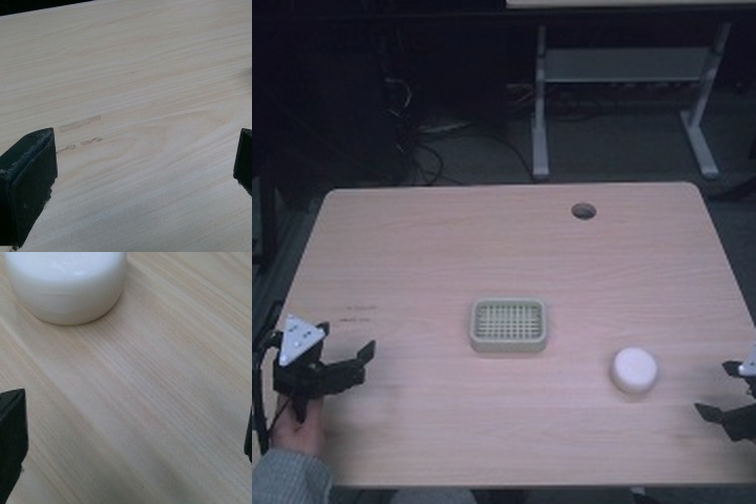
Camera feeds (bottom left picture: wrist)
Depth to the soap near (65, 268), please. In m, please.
Roughly 0.137 metres.
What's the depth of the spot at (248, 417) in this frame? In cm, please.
About 15.3 centimetres.
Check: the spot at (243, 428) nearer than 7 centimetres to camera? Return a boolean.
false
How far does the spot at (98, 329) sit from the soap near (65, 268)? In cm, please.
I get 4.0 centimetres.
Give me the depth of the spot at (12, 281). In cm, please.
The spot at (12, 281) sits about 14.5 centimetres away.
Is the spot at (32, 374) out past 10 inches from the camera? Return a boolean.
false
